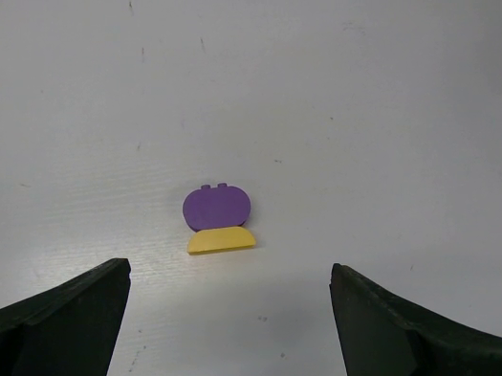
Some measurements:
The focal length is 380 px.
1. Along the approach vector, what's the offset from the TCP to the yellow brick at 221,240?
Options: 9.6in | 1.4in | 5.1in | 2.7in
5.1in
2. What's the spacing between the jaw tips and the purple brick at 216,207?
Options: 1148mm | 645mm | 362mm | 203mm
203mm
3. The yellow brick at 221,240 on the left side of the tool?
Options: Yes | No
Yes
